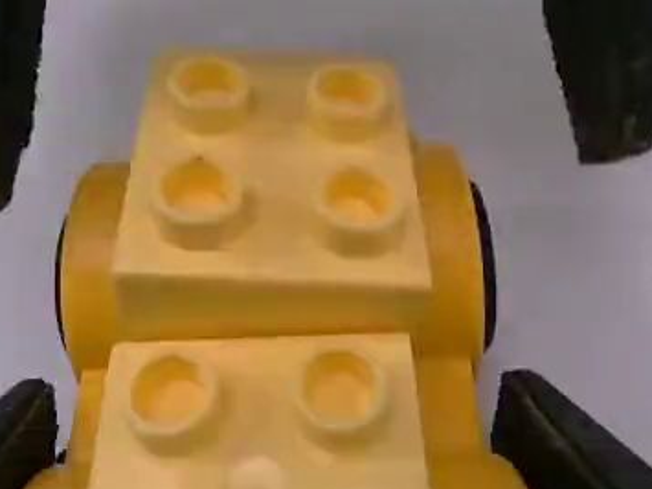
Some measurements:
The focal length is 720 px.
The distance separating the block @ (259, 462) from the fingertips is 2.9 cm.
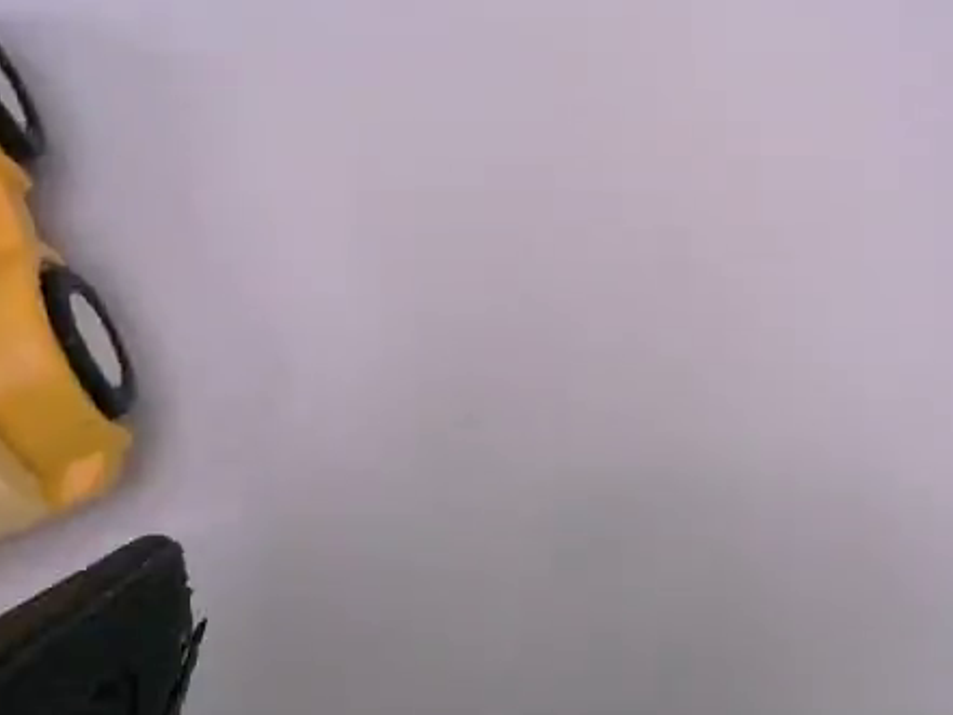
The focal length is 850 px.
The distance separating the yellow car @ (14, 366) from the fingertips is 8.9 cm.
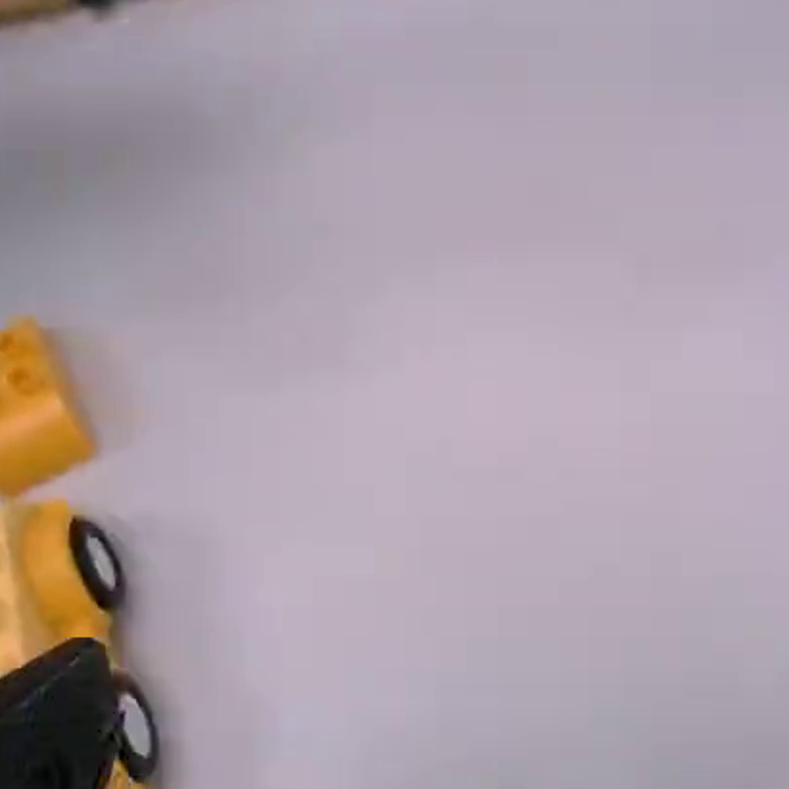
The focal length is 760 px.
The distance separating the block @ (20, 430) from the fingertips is 20.1 cm.
